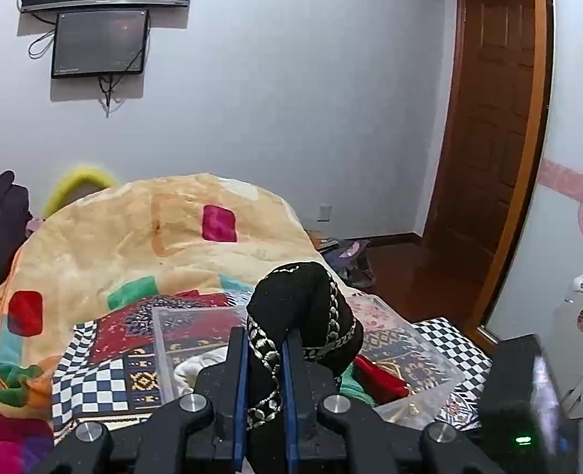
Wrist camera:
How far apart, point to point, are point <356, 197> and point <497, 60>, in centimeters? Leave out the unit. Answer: 134.0
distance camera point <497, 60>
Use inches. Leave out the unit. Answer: 65.1
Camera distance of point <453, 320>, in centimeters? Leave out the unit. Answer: 158.7
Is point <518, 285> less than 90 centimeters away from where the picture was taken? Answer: No.
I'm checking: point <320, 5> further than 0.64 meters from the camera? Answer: Yes.
